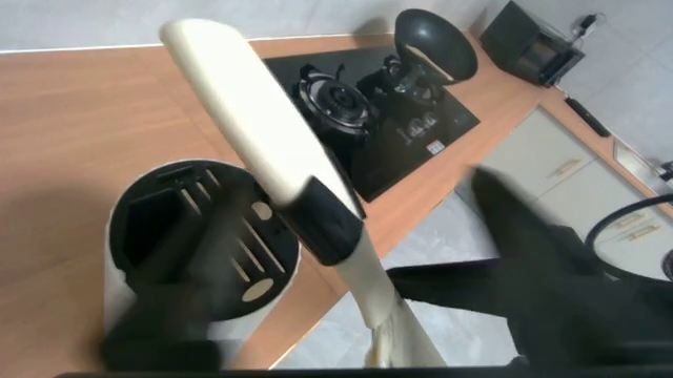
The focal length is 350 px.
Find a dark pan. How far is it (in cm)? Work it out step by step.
Location: (436, 42)
Endpoints: (395, 25), (476, 69)
Size in pixels = sqrt((476 - 395)**2 + (69 - 25)**2) = 92 px
Real size ~ 26.7 cm
Distance from the camera = focal length * real size / size in pixels = 350 * 26.7 / 92 = 101.6 cm
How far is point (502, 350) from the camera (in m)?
1.660
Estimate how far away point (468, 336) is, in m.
1.640
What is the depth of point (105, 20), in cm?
52.9
